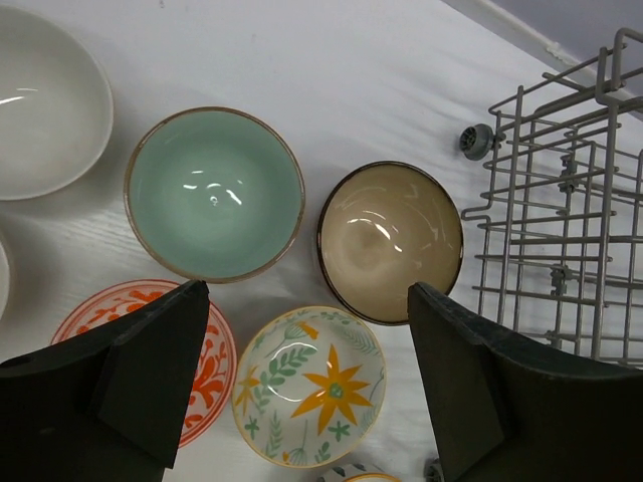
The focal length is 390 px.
(1) Quick one: the teal bowl near x=213, y=193 or the spot at x=503, y=193, which is farther out from the camera?
A: the teal bowl near x=213, y=193 B: the spot at x=503, y=193
Solution: B
(2) Would you say the spot at x=162, y=397 sits under 51 mm away from the camera?
A: Yes B: No
Solution: B
(3) From where this photo was taken, how far away is the spot at x=468, y=279?
A: 404 mm B: 204 mm C: 103 mm
Solution: A
(4) camera to the spot at x=621, y=295 distance pls
A: 796 mm B: 261 mm C: 456 mm
Solution: C
(5) Estimate how far from the lens the spot at x=131, y=397 is.
A: 199 mm B: 93 mm
Solution: B
(6) Which one is closer up, the spot at x=158, y=327 or the spot at x=582, y=203?
A: the spot at x=582, y=203 B: the spot at x=158, y=327
Solution: B
